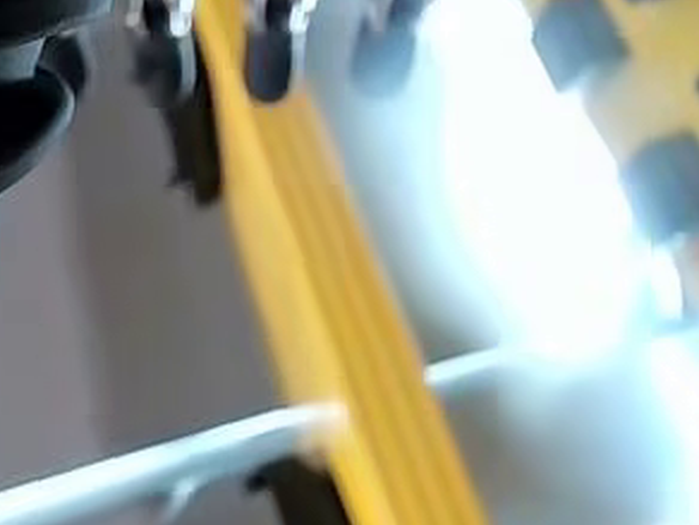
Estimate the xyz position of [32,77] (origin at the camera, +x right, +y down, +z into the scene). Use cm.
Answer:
(-2.9, -1.7, 6.1)

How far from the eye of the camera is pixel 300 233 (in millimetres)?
448

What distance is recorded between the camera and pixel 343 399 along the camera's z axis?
17.08 inches

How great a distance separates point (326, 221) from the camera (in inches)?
17.70

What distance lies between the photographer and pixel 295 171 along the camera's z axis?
0.46 meters

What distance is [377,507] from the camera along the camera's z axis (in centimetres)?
43.8

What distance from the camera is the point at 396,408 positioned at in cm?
42.7

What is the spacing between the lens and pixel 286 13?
0.533 ft

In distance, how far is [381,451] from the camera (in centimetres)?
42.4

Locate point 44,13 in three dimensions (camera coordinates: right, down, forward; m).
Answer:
(-0.025, -0.020, 0.054)

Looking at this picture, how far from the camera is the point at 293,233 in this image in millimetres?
450

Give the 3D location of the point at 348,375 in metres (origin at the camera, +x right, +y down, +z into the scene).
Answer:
(-0.002, 0.064, 0.433)
